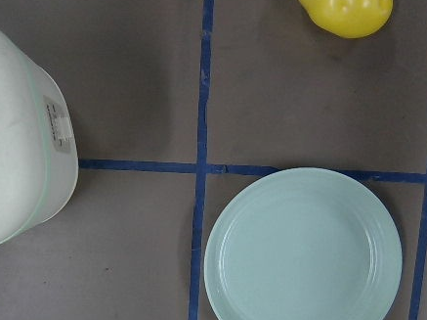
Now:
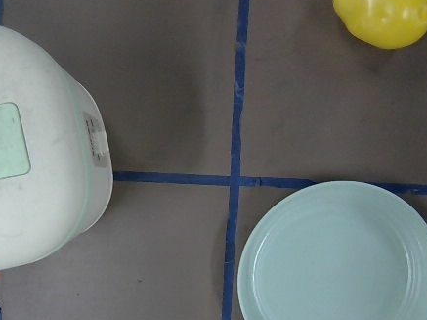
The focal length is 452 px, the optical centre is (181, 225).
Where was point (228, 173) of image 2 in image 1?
[194, 161]
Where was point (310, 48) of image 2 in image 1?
[274, 36]
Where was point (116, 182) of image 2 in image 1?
[83, 170]
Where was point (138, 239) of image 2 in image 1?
[105, 226]
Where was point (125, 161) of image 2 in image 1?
[92, 149]
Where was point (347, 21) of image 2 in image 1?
[310, 9]
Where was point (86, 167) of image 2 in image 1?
[45, 151]
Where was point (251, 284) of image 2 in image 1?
[217, 270]
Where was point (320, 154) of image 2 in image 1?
[285, 141]
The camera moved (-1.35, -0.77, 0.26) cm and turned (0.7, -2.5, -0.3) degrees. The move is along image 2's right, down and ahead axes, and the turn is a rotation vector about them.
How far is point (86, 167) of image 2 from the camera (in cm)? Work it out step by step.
Match in image 1: (45, 151)
Lens distortion: small
Corrected for the turn = (45, 151) rotated by (-0.7, 2.5, 0.3) degrees = (67, 157)
Shift in x = 67 - 86 = -19 px
Pixels from centre = 67 - 181 = -114 px
Depth = (focal length * move right - pixels from centre * move ahead) / shift = (452 * (-1.35) - (-114) * 0.26) / (-19) = (-610.2 - (-29.64)) / (-19) = -580.56 / (-19) = 30.6 cm
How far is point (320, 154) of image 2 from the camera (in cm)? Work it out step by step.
Match in image 1: (285, 141)
Lens distortion: small
Corrected for the turn = (285, 141) rotated by (-0.7, 2.5, 0.3) degrees = (306, 146)
Shift in x = 306 - 320 = -14 px
Pixels from centre = 306 - 181 = 125 px
Depth = (focal length * move right - pixels from centre * move ahead) / shift = (452 * (-1.35) - 125 * 0.26) / (-14) = (-610.2 - 32.5) / (-14) = -642.7 / (-14) = 45.9 cm
